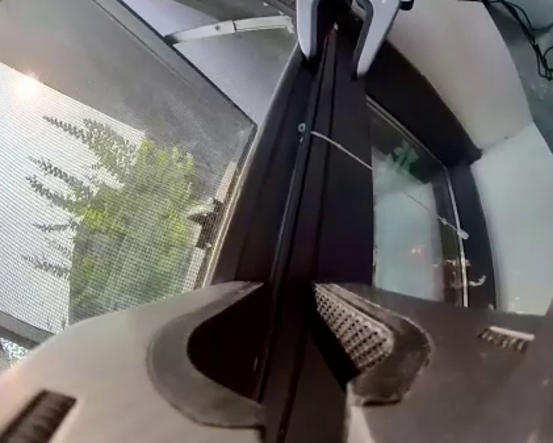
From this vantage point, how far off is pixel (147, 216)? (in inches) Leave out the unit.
15.7

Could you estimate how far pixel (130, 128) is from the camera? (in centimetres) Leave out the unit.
35.8

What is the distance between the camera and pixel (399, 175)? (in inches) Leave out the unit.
26.3

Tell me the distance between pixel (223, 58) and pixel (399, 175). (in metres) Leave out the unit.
0.722

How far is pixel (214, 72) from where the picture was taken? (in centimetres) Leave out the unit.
43.6

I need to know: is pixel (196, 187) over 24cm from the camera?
Yes

